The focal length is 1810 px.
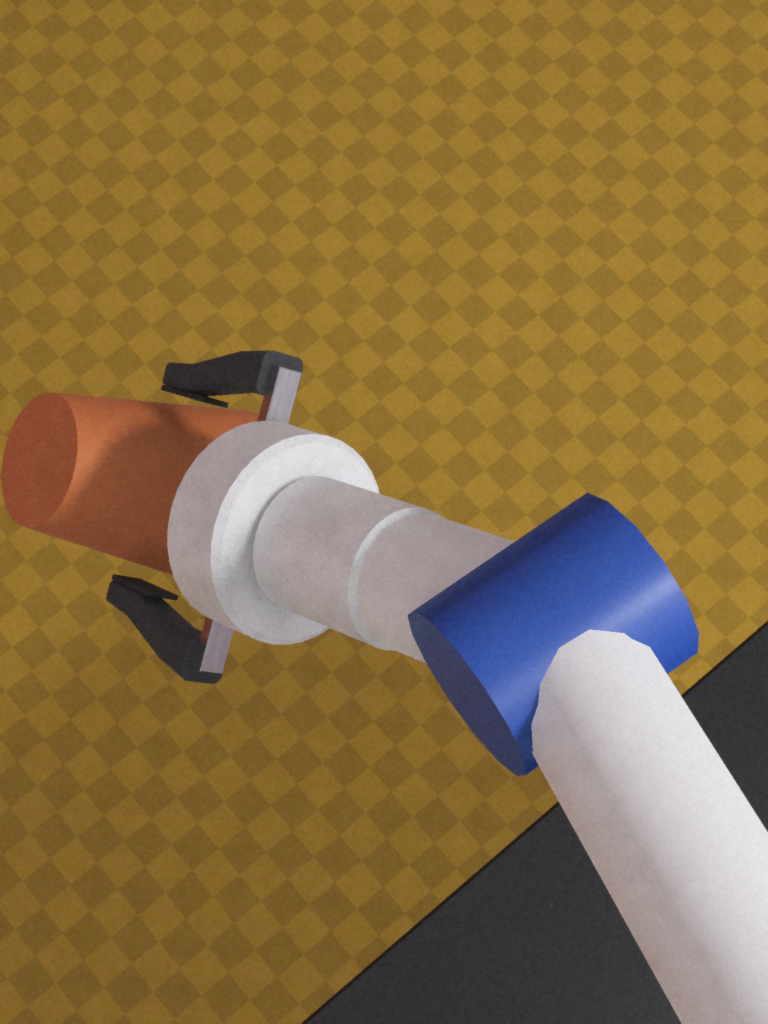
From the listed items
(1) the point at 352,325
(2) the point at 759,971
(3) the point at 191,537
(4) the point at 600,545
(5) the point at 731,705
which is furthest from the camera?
(1) the point at 352,325

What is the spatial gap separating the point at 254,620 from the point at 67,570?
1.35 m

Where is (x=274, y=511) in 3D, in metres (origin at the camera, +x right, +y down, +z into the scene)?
(-0.040, 0.000, 0.656)

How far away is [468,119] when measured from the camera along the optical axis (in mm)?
2193

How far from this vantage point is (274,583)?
2.149ft

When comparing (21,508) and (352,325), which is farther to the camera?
(352,325)

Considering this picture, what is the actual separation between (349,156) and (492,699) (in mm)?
1703

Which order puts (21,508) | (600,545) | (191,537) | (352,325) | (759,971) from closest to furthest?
(759,971), (600,545), (191,537), (21,508), (352,325)

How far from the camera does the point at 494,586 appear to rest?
1.837ft

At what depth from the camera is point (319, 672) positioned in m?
1.95

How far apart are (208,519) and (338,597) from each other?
2.51 inches

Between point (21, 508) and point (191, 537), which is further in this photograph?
point (21, 508)

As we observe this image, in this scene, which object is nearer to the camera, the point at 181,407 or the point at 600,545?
the point at 600,545

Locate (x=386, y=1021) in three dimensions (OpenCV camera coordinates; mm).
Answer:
(1, 260, 921)

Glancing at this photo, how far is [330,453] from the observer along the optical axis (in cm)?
67.8

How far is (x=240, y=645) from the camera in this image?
1.96 metres

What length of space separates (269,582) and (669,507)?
1.40 meters

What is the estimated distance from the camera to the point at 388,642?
618 millimetres

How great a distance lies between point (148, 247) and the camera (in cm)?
213.3

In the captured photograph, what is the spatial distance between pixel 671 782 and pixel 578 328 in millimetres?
1611

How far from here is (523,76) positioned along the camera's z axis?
2214 millimetres

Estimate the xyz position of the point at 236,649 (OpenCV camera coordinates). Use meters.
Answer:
(-0.160, 0.149, 1.959)

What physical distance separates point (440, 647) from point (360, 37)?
178.4cm
